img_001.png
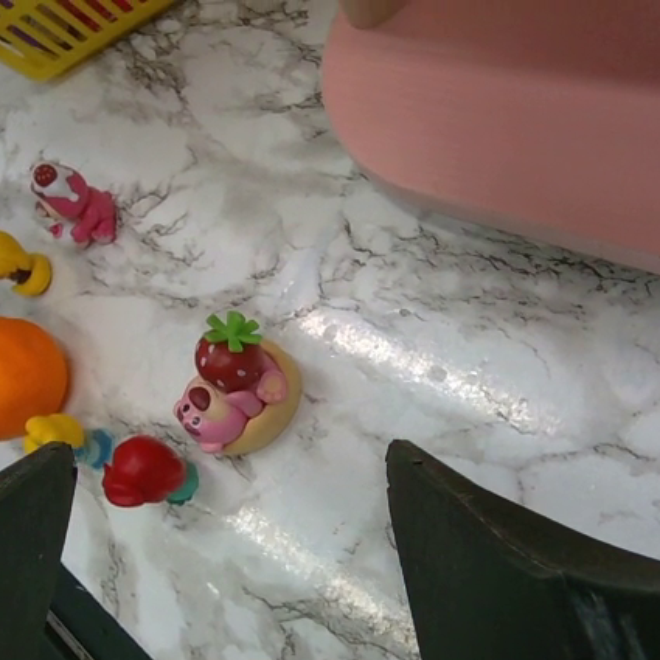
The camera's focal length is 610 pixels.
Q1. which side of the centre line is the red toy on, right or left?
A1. left

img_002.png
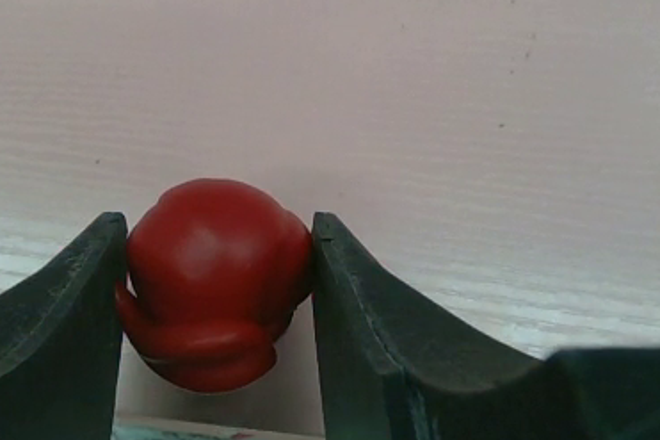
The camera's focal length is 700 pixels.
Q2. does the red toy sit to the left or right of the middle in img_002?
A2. left

